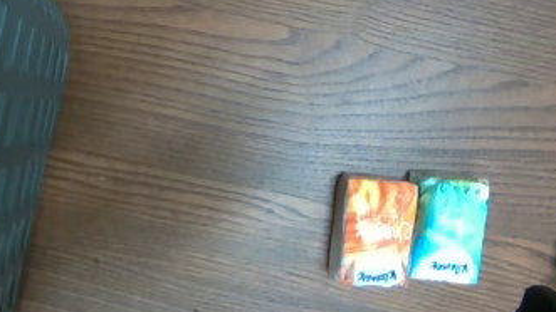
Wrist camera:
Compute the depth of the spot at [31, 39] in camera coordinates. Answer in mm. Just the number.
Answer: 262
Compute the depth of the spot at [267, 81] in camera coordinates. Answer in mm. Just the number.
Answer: 404
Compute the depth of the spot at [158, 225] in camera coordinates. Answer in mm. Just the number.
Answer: 401
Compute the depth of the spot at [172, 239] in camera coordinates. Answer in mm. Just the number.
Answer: 403
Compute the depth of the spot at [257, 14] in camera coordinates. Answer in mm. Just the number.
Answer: 400
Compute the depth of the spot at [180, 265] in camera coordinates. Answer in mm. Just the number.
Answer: 404
